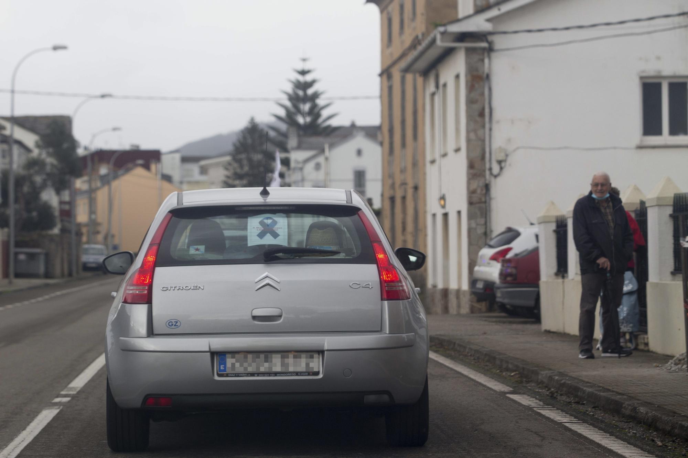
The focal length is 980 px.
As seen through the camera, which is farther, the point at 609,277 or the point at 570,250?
the point at 570,250

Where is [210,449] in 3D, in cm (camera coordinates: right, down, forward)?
(-81, 134, 596)

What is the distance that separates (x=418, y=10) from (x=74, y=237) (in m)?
31.4

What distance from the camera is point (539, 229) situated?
14.8m

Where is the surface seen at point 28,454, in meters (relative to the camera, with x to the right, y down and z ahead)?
(-1.89, 1.35, 5.89)

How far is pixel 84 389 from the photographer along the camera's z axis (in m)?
8.99

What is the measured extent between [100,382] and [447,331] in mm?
6288

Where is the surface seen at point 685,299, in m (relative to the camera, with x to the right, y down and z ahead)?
(2.91, 0.60, 8.37)

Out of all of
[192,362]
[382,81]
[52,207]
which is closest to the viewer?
[192,362]

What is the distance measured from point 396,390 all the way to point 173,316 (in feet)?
4.21

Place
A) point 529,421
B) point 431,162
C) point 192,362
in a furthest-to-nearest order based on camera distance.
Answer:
point 431,162, point 529,421, point 192,362

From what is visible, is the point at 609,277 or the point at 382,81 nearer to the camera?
the point at 609,277

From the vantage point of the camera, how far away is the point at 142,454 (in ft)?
19.1

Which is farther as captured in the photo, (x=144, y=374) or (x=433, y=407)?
(x=433, y=407)

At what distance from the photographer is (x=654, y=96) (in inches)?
897

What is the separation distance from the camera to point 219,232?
220 inches

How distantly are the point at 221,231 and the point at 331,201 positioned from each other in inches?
26.4

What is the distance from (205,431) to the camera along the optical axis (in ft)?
21.7

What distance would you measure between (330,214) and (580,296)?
759 centimetres

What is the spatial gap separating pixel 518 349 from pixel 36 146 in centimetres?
4858

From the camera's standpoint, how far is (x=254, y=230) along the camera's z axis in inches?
222

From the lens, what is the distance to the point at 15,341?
14.7 metres

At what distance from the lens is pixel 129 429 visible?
18.9ft
